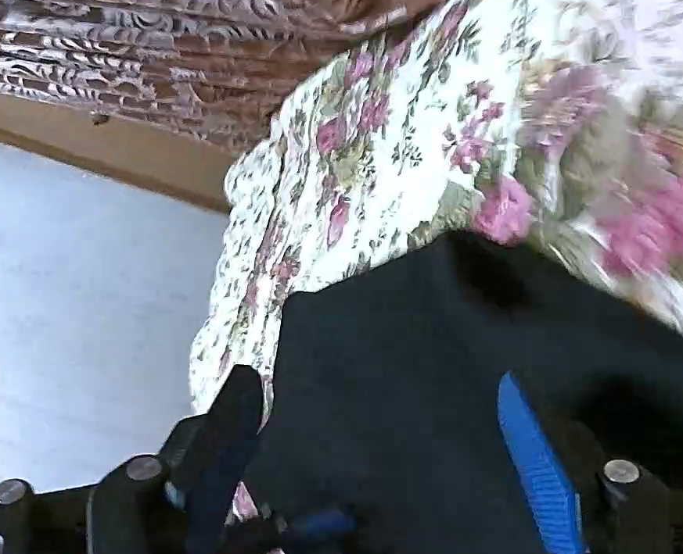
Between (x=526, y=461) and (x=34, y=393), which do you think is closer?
(x=526, y=461)

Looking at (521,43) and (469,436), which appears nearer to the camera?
(469,436)

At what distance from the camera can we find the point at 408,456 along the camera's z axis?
25.0 centimetres

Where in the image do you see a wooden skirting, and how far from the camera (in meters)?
(30,141), 1.623 meters

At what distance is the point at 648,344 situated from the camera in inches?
5.62

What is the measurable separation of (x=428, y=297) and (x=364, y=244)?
124 millimetres

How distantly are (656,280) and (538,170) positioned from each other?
0.307 ft

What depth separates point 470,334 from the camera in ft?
0.752

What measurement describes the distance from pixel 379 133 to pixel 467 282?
237 millimetres

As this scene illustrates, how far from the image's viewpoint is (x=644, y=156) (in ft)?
0.543

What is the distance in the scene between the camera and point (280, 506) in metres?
0.366

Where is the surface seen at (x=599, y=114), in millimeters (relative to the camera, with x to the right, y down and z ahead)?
(120, -75, 192)

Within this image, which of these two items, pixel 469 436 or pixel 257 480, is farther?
pixel 257 480

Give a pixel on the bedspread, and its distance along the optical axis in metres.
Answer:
(656, 78), 0.164 metres

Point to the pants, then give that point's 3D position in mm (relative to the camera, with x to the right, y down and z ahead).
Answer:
(461, 406), at (58, 65, 227)

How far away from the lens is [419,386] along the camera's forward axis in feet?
0.859

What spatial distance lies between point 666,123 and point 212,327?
845 millimetres

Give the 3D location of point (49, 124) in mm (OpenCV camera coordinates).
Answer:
(-1127, -555, 1528)

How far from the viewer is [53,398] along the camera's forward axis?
160.3 centimetres

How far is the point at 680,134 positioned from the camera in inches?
5.93
